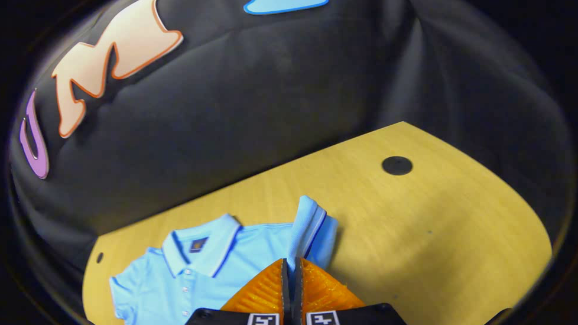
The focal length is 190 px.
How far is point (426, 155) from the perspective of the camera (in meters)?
0.274

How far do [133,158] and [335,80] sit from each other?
1.467 ft

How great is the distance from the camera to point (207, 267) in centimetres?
20.2

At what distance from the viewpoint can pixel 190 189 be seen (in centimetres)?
36.5

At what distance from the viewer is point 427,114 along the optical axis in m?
0.449

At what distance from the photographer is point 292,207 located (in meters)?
0.276

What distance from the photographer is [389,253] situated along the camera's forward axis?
0.534ft

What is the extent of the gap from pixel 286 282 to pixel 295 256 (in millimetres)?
41

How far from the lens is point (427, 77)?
1.277ft

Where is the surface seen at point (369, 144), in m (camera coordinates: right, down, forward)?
(0.163, -0.044, 0.358)

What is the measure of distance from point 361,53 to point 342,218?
1.230 ft

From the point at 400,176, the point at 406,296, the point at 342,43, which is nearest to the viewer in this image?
the point at 406,296

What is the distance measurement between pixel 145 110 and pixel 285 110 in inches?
10.59

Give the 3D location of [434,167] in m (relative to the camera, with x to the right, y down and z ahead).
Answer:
(0.240, 0.003, 0.244)

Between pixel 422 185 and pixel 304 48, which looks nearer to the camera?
pixel 422 185

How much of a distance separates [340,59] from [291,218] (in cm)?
34.5

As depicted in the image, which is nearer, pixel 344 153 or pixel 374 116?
pixel 344 153

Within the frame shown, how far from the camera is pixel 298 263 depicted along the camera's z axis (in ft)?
0.385

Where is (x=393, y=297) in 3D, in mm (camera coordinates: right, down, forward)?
(104, 147, 117)

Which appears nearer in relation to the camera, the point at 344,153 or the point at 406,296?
the point at 406,296

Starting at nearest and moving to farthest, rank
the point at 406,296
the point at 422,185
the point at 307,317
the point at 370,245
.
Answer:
the point at 307,317 → the point at 406,296 → the point at 370,245 → the point at 422,185

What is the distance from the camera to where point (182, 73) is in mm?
252

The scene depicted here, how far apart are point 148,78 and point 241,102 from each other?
190 mm
